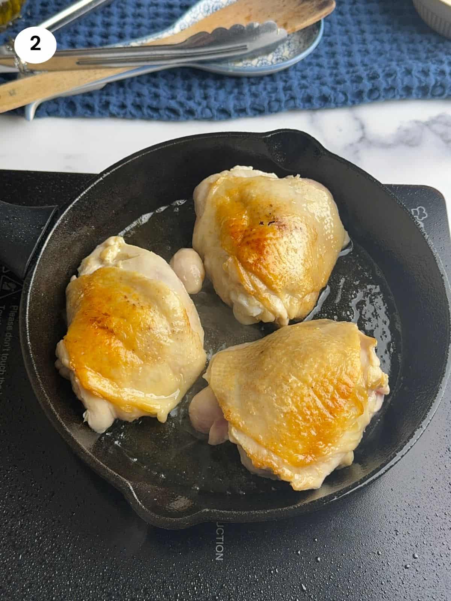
Depth reading at the golden seared chicken skin at (x=293, y=400), in millimetres?
510
Is point (x=282, y=456) less than 270 millimeters away from where the picture was taken? Return a boolean.
false
Is the separation between point (x=108, y=504) and the camera under 1000 millimeters? Return a boolean.
true
From this vantage point, how far off is point (x=251, y=314), in millimetres?
563
dist point (x=282, y=456) to the golden seared chicken skin at (x=293, y=400), in millimetres?
35
